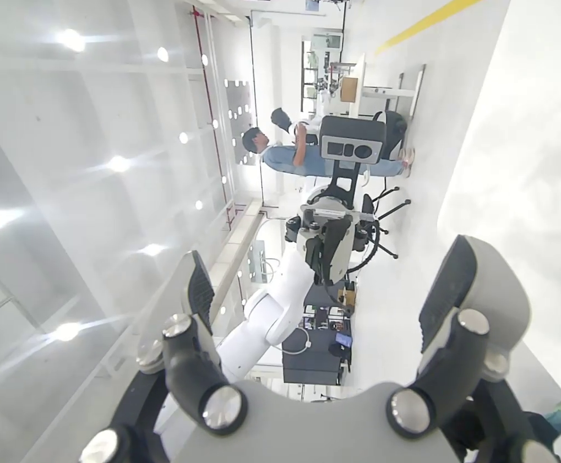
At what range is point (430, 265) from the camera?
1853 millimetres

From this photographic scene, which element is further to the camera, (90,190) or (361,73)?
(90,190)

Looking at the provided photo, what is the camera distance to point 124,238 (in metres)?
4.54

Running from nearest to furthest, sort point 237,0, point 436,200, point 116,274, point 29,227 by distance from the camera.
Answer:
point 436,200 → point 29,227 → point 116,274 → point 237,0

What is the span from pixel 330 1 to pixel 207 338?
7539mm

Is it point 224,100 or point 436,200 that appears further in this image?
point 224,100

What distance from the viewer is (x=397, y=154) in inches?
105.97

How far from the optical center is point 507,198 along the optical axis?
30.6 cm

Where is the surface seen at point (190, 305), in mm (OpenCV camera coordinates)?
(-33, 28, 99)

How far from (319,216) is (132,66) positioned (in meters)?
5.51

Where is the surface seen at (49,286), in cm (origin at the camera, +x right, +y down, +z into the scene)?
(-287.4, 70.6, 364.6)

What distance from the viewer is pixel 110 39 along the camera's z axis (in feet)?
13.67

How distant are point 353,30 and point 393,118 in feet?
14.96

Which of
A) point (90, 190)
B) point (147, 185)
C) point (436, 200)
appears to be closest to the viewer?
point (436, 200)

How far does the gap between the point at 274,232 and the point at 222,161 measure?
2367mm

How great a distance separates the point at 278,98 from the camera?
21.513 feet

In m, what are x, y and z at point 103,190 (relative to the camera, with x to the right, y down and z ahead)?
(-2.594, -0.600, 4.185)

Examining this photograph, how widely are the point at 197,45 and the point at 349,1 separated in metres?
3.58

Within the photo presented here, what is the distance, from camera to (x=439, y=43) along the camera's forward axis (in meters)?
1.90

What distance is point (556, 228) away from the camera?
9.17 inches

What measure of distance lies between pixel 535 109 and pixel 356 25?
6.94 metres

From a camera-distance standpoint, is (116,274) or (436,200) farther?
(116,274)

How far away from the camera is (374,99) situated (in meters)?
2.89
